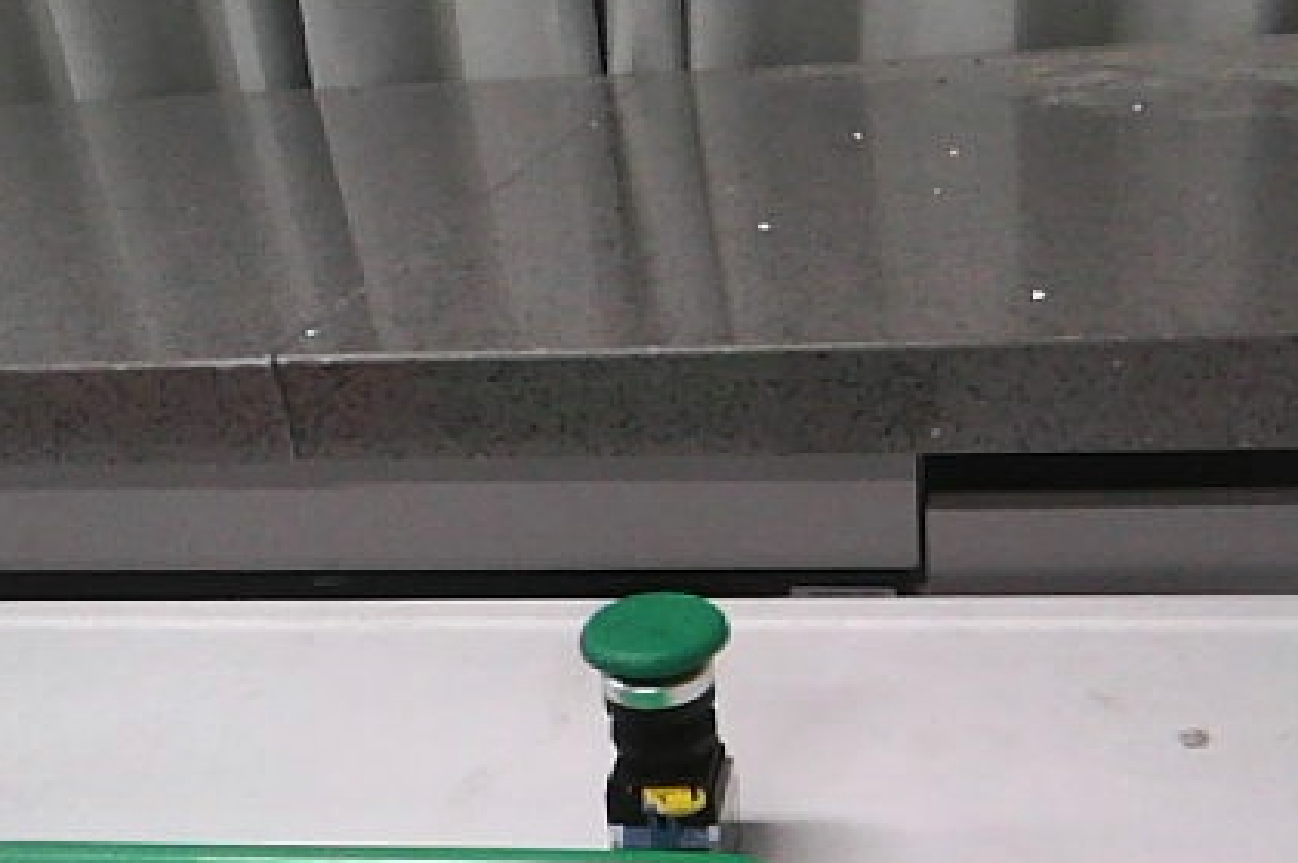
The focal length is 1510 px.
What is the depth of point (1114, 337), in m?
0.497
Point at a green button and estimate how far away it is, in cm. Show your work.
Pixel: (652, 636)
Opposite edges: (581, 638), (726, 638)
Size in the image = 726 - 581 = 145 px
Real size ≈ 3.7 cm
Depth = focal length × real size / size in the image = 1510 × 3.7 / 145 = 38.5 cm
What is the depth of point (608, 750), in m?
0.483
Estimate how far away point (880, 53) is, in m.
1.131
